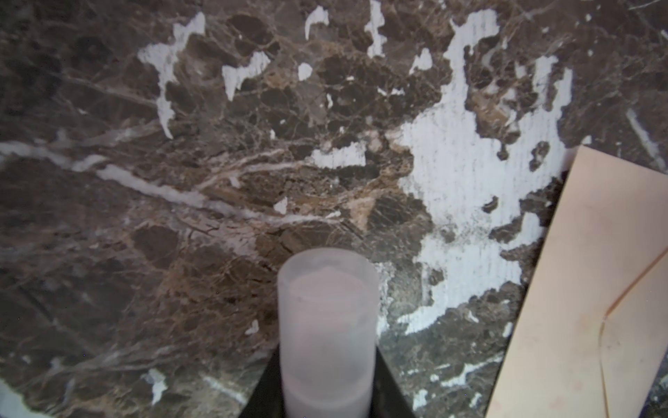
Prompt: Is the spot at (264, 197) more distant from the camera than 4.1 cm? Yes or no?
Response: Yes

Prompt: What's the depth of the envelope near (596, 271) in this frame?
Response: 12.5 cm

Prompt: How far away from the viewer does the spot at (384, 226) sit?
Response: 10.7 cm

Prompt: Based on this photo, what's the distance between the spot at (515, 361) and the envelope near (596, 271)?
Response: 6.2 cm

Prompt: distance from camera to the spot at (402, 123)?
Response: 10.2 cm

